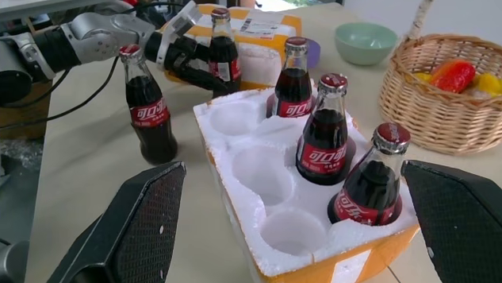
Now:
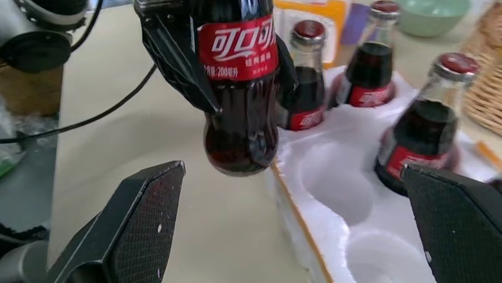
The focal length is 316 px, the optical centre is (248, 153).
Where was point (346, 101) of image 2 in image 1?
[276, 113]
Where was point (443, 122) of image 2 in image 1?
[333, 122]
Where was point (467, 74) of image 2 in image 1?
[339, 88]
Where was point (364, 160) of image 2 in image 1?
[288, 157]
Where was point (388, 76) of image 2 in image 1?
[307, 93]
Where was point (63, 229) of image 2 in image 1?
[45, 221]
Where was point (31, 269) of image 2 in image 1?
[14, 266]
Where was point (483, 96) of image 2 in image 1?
[398, 111]
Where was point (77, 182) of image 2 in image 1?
[59, 184]
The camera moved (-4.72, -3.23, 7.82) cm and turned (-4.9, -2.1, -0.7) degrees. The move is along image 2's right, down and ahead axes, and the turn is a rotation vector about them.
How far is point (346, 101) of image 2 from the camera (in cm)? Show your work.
Match in image 1: (276, 113)
Lens distortion: small
Without the rotation = (276, 113) rotated by (4.9, 2.1, 0.7) degrees = (289, 85)
Disparity in x = 289 − 346 = -57 px
Pixels from centre = 289 − 248 = 41 px
Depth = (focal length × move right − pixels from centre × move ahead) ÷ disparity = (316 × (-4.72) − 41 × 7.82) ÷ (-57) = (-1491.52 − 320.62) ÷ (-57) = -1812.14 ÷ (-57) = 31.8 cm
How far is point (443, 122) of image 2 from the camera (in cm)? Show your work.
Match in image 1: (333, 122)
Lens distortion: small
Without the rotation = (333, 122) rotated by (4.9, 2.1, 0.7) degrees = (347, 95)
Disparity in x = 347 − 443 = -96 px
Pixels from centre = 347 − 248 = 99 px
Depth = (focal length × move right − pixels from centre × move ahead) ÷ disparity = (316 × (-4.72) − 99 × 7.82) ÷ (-96) = (-1491.52 − 774.18) ÷ (-96) = -2265.7 ÷ (-96) = 23.6 cm
